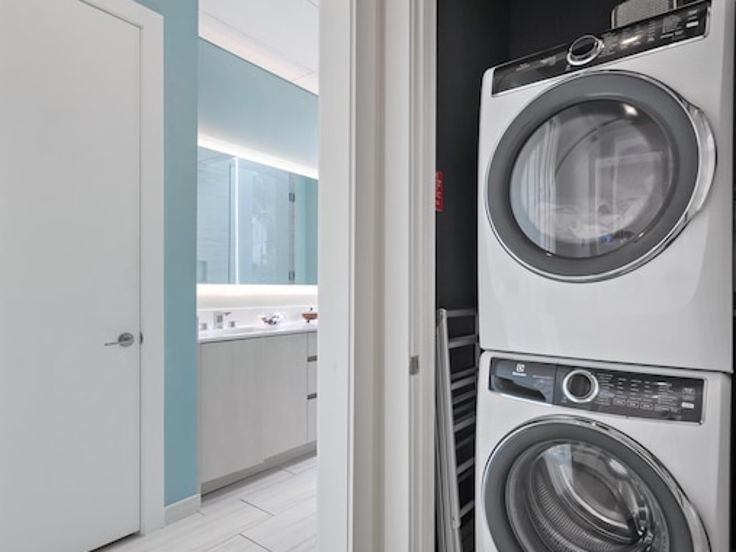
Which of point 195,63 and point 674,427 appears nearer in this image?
point 674,427

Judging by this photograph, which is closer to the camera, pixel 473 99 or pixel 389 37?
pixel 389 37

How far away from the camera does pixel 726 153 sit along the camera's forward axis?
0.95 m

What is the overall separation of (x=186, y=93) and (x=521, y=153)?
5.36 ft

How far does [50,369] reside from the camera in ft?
5.95

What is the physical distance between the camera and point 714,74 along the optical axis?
3.15ft

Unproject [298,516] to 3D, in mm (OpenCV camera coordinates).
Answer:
(-306, 1065, 2185)

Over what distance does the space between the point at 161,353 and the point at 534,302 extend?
5.24ft

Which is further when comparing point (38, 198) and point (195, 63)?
point (195, 63)

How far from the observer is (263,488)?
2.50 m

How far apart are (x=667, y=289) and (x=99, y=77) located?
2059 millimetres

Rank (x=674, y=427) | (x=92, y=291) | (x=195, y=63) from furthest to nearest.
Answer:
(x=195, y=63)
(x=92, y=291)
(x=674, y=427)

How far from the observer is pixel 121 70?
2.01 meters

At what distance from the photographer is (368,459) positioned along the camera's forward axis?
48.4 inches

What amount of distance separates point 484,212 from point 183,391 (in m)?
1.61

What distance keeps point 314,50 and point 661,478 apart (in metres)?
3.02

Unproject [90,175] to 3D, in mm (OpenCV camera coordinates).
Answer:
(-1031, -376, 1917)

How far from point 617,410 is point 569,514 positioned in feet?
1.02

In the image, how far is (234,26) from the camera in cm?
292

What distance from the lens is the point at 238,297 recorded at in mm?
3179

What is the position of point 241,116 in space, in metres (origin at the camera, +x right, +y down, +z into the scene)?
(-0.81, -1.03, 3.25)

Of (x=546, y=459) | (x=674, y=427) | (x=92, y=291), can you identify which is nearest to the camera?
(x=674, y=427)

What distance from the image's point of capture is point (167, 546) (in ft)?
6.42
